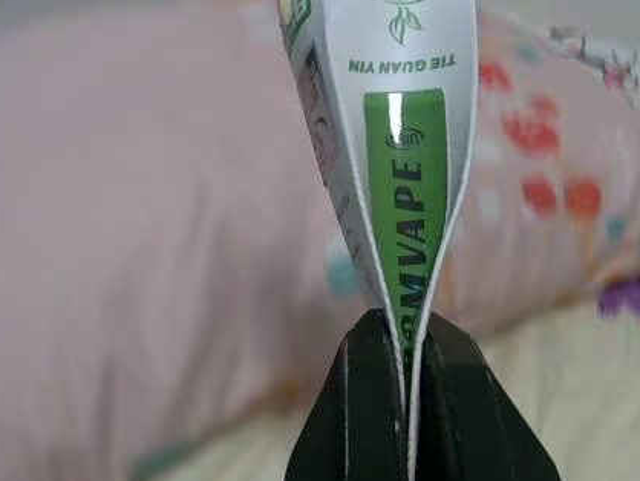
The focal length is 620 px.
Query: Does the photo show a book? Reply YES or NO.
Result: NO
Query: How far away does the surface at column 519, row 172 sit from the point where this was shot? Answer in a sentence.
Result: The depth of the surface at column 519, row 172 is 380 millimetres.
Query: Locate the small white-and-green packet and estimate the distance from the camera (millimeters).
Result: column 397, row 137, 118 millimetres
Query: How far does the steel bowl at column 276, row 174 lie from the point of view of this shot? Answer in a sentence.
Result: No steel bowl in view, so I can't say.
